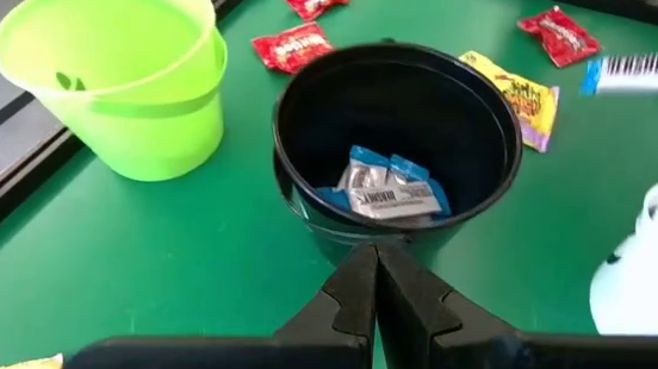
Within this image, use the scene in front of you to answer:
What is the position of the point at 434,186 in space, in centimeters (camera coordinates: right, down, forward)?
(8.3, 0.1, 30.2)

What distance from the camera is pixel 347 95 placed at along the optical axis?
28.9cm

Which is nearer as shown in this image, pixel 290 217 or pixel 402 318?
pixel 402 318

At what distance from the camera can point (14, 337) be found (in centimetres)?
26.7

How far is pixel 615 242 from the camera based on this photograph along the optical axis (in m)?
0.306

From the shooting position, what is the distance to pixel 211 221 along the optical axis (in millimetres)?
318

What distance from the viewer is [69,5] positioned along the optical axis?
0.312m

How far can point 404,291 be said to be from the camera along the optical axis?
0.073 m

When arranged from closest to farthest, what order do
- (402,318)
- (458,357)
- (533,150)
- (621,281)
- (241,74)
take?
(458,357) → (402,318) → (621,281) → (533,150) → (241,74)

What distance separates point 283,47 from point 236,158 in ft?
0.517

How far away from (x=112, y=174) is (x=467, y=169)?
0.983ft

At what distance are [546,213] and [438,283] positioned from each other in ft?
0.972

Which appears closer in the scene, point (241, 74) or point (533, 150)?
point (533, 150)

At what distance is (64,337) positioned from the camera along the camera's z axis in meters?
0.267

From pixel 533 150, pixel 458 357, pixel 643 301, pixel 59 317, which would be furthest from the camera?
pixel 533 150

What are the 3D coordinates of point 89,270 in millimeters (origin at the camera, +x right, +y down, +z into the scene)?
(-180, 65, 294)

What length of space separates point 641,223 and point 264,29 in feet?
1.371

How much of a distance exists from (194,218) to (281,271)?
8.8 cm

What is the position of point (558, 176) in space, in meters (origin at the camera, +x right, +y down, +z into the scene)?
(0.210, -0.007, 0.344)

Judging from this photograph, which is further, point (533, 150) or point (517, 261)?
point (533, 150)

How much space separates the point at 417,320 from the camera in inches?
2.53

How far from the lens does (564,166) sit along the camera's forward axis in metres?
0.351

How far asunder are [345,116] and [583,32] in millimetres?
361
